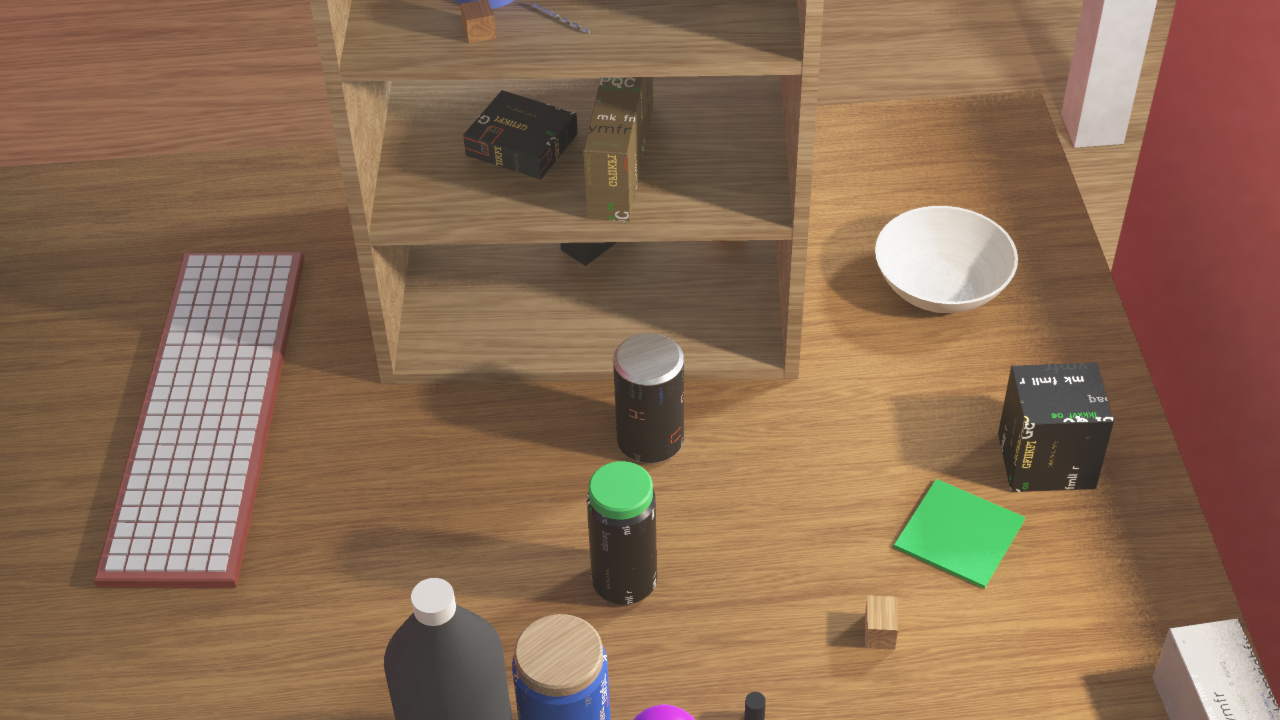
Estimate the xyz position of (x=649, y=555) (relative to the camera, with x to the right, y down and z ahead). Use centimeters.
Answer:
(0.8, 17.3, 159.4)

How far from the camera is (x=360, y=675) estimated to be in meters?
1.59

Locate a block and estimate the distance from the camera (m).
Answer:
[881, 622], 1.581 m

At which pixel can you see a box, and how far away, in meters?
(1054, 427), 1.646 meters

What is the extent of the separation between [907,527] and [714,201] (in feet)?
1.17

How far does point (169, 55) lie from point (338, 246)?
72.88 inches

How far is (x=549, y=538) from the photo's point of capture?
168.8 cm

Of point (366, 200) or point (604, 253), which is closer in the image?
point (366, 200)

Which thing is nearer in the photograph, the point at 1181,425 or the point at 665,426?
the point at 665,426

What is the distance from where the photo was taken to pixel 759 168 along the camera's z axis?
1.73 metres

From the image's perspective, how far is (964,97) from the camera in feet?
6.95

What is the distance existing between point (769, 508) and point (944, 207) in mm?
420

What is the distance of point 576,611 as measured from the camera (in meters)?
1.63

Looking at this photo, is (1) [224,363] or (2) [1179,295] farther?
(2) [1179,295]

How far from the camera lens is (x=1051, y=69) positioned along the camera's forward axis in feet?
11.65

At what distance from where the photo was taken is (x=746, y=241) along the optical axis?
193.7cm

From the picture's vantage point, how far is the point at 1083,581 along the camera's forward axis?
164.3 centimetres

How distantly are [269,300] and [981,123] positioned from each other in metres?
0.84

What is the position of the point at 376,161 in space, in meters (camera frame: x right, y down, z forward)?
(-0.252, -0.190, 1.724)
